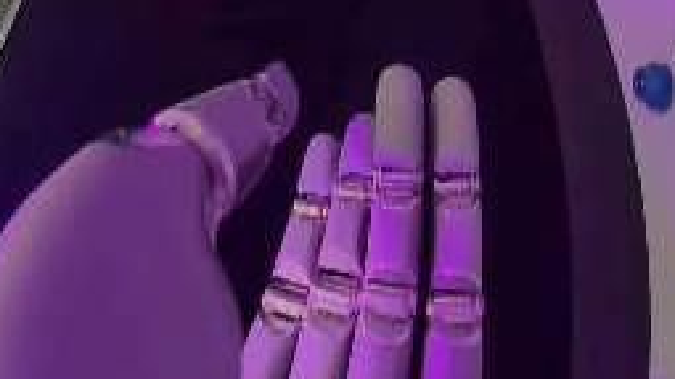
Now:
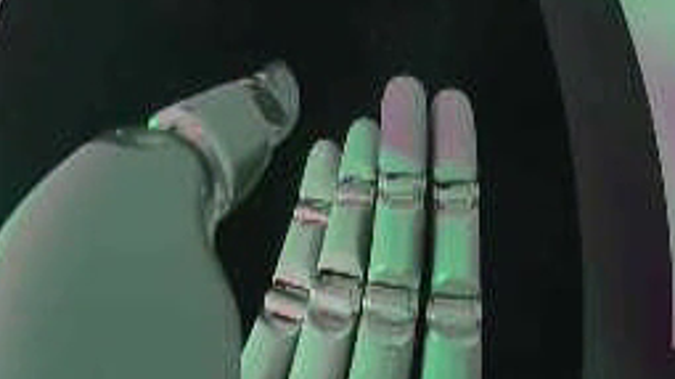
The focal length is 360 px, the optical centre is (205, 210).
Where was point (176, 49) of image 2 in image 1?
[191, 79]
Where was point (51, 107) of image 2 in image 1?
[64, 124]
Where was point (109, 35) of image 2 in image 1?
[125, 58]
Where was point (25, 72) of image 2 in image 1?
[39, 86]
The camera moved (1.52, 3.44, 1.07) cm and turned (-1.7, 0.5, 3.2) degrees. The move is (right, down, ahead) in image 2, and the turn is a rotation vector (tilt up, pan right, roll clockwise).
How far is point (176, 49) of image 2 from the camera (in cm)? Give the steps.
Same point in image 1: (191, 79)
Lens distortion: too large to triangulate
Depth by eye ≈ 84.3 cm
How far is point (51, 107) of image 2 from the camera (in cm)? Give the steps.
Same point in image 1: (64, 124)
Lens distortion: too large to triangulate
Depth by eye ≈ 100.4 cm
